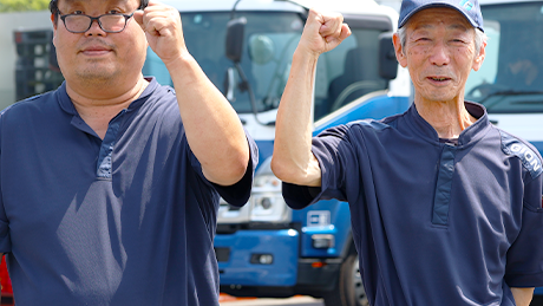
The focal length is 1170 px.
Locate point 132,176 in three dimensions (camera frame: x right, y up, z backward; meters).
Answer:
(-0.35, -0.06, -2.94)

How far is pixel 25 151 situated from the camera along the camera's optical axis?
2991 mm

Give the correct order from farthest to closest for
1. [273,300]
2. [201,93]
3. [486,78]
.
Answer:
[273,300] → [486,78] → [201,93]

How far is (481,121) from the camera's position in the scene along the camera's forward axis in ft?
11.0

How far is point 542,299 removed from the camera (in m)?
9.72

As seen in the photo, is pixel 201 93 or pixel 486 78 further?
pixel 486 78

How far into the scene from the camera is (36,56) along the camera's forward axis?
3341cm

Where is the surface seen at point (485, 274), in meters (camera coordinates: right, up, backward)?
(0.57, -0.32, -3.10)

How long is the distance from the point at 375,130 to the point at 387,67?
7.41 meters

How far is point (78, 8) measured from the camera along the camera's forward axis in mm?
3060

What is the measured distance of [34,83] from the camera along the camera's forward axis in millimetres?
32906

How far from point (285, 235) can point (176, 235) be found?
24.0 feet

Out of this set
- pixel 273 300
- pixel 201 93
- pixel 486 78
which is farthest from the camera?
pixel 273 300

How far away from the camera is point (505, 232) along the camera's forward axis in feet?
10.5

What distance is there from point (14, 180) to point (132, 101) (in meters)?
0.38

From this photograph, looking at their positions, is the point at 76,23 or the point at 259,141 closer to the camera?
the point at 76,23

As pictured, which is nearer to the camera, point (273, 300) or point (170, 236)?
point (170, 236)

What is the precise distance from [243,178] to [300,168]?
0.16 metres

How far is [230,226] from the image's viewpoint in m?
10.4

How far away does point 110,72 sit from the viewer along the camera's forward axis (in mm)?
3022

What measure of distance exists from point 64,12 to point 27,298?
0.75m

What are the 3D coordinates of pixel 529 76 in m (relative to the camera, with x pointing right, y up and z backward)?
(2.10, 0.62, -9.52)

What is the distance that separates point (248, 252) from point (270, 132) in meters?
1.07
